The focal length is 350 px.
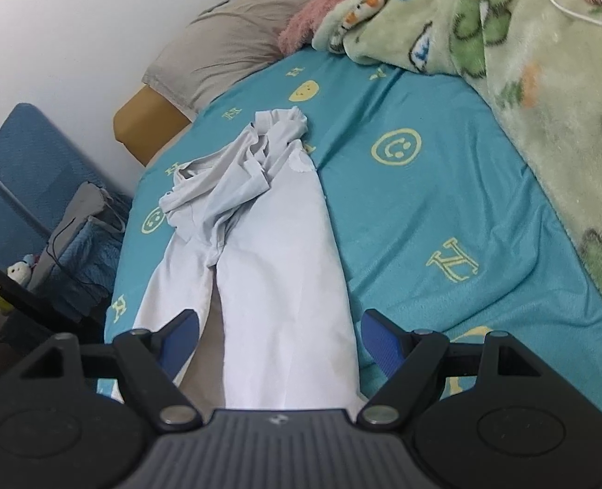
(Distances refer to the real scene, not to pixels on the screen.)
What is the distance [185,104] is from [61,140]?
586 millimetres

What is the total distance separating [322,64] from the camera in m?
0.720

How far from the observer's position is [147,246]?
610 millimetres

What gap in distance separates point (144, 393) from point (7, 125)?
58.62 inches

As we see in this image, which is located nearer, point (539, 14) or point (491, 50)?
point (539, 14)

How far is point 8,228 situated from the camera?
1.114m

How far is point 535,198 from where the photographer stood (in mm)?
268

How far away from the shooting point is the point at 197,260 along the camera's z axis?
1.407 feet

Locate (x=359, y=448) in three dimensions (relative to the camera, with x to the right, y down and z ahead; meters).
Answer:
(0.010, 0.034, 0.051)

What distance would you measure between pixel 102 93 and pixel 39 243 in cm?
71.9

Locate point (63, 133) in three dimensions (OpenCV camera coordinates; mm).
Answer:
(-921, -430, 1070)

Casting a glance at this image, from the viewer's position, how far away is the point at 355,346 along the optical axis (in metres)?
0.251

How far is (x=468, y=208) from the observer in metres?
0.315

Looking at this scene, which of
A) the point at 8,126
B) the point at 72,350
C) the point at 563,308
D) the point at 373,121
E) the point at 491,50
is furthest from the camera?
the point at 8,126

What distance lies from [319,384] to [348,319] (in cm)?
5.9

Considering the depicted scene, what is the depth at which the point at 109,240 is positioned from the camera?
0.988m

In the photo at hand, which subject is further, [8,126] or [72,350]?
[8,126]

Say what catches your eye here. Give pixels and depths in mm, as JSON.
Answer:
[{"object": "blue chair", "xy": [23, 191], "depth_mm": 1079}, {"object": "trousers", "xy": [275, 260], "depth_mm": 368}]
